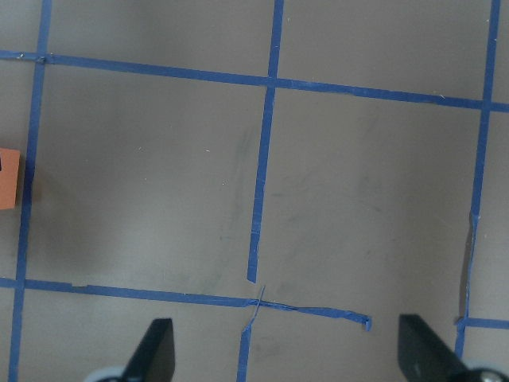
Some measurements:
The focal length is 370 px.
- How far does the orange block sit to either side of the jaws?
- 26.5 centimetres to the left
- Along the tool's up/down axis, how far is the orange block from the gripper's pointing line?
- 7.1 centimetres up
- How far does the hand need to go straight ahead to be even with the orange block?
- 22.1 centimetres
